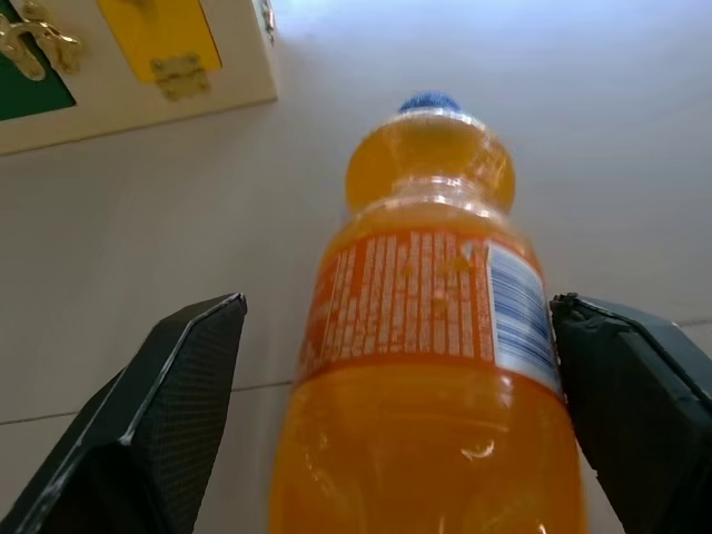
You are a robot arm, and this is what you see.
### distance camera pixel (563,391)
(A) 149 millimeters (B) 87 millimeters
(B) 87 millimeters

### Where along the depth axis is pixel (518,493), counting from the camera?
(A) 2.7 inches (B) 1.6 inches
(A) 2.7 inches

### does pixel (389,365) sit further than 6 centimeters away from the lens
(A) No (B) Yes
(B) Yes

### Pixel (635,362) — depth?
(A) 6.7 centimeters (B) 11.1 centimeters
(A) 6.7 centimeters

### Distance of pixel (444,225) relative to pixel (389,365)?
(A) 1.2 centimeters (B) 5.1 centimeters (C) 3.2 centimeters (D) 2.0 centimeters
(C) 3.2 centimeters

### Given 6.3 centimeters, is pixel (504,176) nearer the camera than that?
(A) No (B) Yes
(A) No

